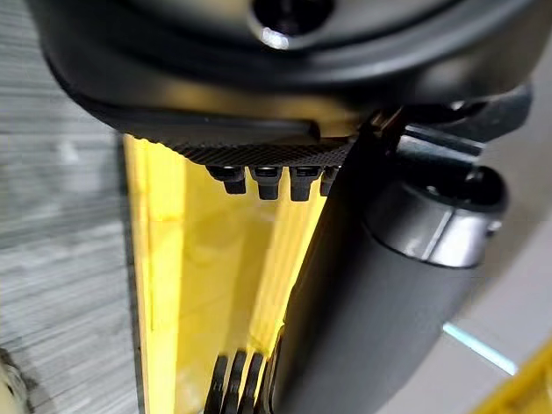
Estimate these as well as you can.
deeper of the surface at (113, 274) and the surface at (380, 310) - The surface at (113, 274)
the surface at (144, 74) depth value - 6 centimeters
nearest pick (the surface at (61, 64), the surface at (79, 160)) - The surface at (61, 64)
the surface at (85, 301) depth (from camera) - 71 centimeters
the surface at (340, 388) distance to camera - 8 centimeters
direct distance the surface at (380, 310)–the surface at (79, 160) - 71 centimeters
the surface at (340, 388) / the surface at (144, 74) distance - 10 centimeters
